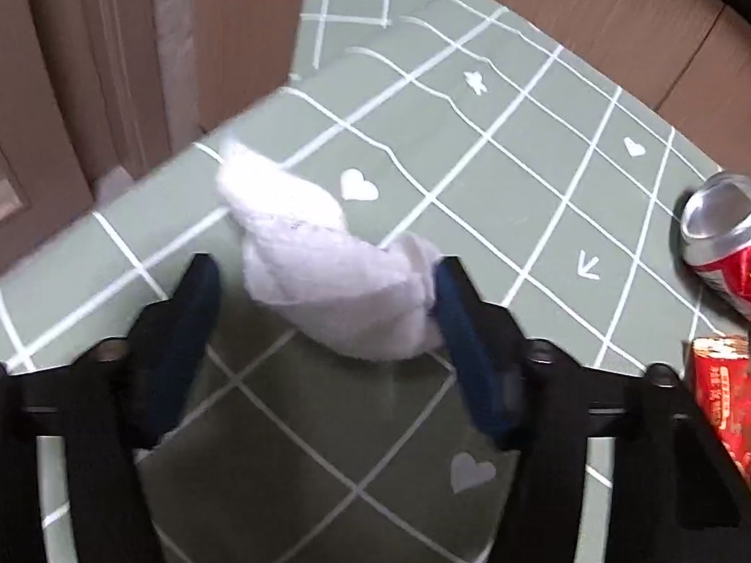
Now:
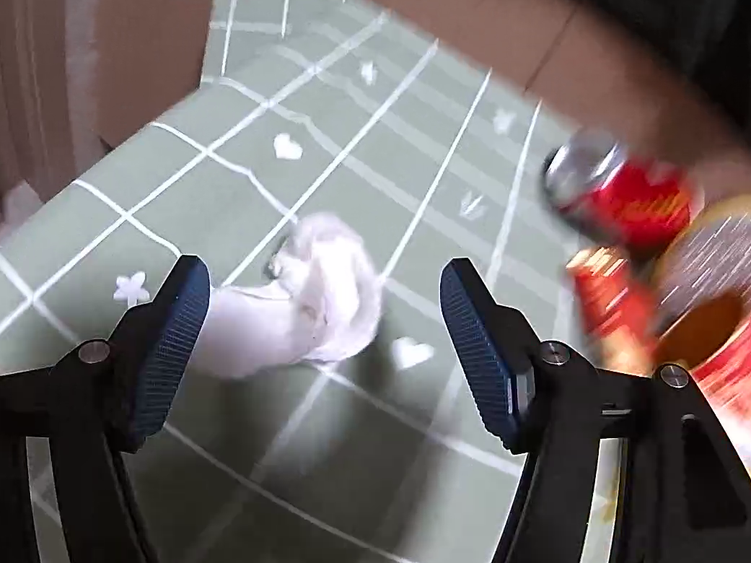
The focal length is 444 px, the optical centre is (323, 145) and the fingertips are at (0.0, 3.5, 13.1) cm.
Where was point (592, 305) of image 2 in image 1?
[707, 399]
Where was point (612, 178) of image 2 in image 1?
[747, 239]
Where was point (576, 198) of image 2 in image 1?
[707, 262]
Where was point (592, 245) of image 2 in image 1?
[717, 325]
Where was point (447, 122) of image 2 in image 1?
[568, 151]
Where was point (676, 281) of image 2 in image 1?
out of view
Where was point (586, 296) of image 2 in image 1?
[700, 390]
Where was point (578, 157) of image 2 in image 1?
[713, 207]
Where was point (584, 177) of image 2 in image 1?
[718, 235]
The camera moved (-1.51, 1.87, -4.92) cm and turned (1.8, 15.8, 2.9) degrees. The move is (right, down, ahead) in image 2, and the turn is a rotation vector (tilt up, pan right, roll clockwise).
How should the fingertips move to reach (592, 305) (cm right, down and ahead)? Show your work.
In image 1: (707, 399)
Lens distortion: too large to triangulate
Depth ≈ 18.6 cm
Right of the camera ≈ 13.8 cm
Down from the camera ≈ 8.2 cm
From the fingertips = (right, down, depth) − fingertips = (13.8, 8.2, 18.6) − (0.0, 3.5, 13.1) = (13.8, 4.7, 5.5) cm
Between the fingers? no
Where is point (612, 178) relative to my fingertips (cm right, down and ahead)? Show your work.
In image 1: (747, 239)
Lens distortion: too large to triangulate
Depth ≈ 21.7 cm
Right of the camera ≈ 16.7 cm
Down from the camera ≈ 1.9 cm
From the fingertips = (right, down, depth) − fingertips = (16.7, 1.9, 21.7) − (0.0, 3.5, 13.1) = (16.7, -1.6, 8.6) cm
Between the fingers? no
